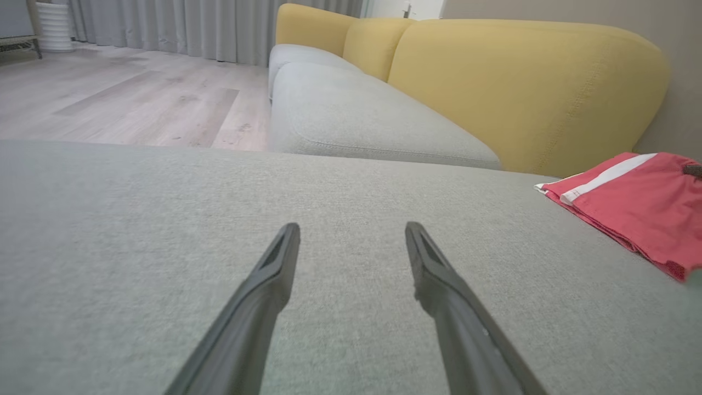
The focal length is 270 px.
<question>How much extra depth does the surface at (x=510, y=130) have over the surface at (x=394, y=144)?</question>
<answer>0.5 feet</answer>
<question>which one is more distant the surface at (x=106, y=29) or the surface at (x=388, y=26)</question>
<answer>the surface at (x=106, y=29)</answer>
<question>Work out how far the surface at (x=415, y=92) is from the camera's viewpoint.</question>
<answer>3.9 feet</answer>
<question>The surface at (x=217, y=167) — depth?</question>
<answer>0.9 feet</answer>
<question>Camera-to-surface at (x=166, y=36) range?</question>
<answer>9.0 feet</answer>
